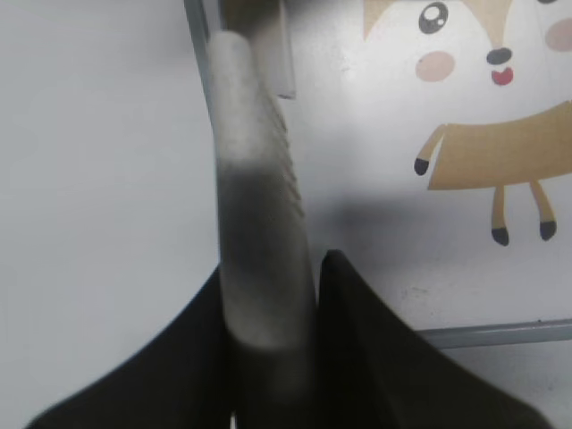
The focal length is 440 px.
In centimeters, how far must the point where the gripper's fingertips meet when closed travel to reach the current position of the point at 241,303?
3.7

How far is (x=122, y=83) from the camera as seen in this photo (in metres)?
0.203

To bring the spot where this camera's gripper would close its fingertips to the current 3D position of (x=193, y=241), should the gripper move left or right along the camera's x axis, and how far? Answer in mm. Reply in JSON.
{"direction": "left", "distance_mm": 43}

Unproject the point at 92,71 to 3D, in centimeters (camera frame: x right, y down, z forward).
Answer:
(-9.1, -6.0, 20.7)

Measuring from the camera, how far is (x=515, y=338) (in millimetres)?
173

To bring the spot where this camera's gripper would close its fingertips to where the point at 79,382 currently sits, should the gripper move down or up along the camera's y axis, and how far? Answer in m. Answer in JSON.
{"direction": "down", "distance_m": 0.076}

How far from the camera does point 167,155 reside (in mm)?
203

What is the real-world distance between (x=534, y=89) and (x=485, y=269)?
0.223 ft

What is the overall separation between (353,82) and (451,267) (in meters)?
0.082

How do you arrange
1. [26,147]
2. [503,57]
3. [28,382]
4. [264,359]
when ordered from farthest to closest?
1. [28,382]
2. [26,147]
3. [503,57]
4. [264,359]

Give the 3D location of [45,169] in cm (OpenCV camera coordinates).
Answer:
(-12.3, -1.5, 22.4)

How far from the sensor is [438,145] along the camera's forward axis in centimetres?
16.7

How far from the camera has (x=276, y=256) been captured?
0.287 ft

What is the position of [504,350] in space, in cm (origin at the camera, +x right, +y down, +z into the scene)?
(8.7, 6.1, 17.8)

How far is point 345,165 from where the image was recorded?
0.179 m

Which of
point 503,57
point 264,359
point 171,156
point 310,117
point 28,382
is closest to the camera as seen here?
point 264,359

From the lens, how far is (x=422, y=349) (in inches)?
2.95

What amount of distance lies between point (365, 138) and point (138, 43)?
11.0cm

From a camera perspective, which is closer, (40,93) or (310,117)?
(310,117)

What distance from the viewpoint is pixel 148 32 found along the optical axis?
19.5 centimetres

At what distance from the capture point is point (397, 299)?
182mm

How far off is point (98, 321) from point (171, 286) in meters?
0.050

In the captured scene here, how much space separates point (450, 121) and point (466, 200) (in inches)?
1.20

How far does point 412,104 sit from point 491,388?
0.123 m

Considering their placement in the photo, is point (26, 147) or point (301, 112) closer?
point (301, 112)

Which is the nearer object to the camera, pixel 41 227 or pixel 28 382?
pixel 41 227

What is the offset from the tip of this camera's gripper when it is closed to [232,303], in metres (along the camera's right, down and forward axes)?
(-0.010, -0.005, -0.035)
